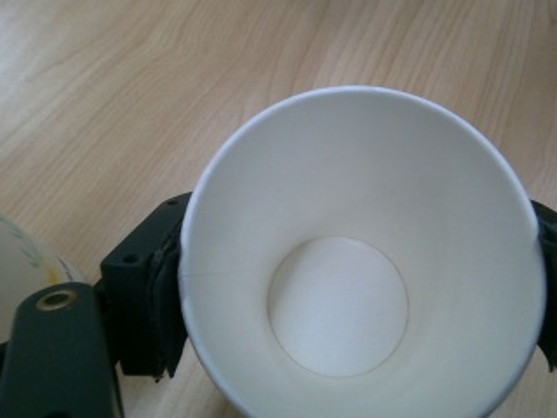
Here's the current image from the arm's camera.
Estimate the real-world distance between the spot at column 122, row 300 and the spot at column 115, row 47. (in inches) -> Close to 6.4 in.
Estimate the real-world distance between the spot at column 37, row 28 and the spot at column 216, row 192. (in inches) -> Close to 6.9 in.
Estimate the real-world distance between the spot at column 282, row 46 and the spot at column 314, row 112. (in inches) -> Close to 4.8 in.
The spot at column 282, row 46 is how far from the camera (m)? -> Approximately 0.194 m.
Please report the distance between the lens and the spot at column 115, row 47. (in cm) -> About 19.2 cm.
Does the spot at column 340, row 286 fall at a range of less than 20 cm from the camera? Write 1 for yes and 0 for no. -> 1
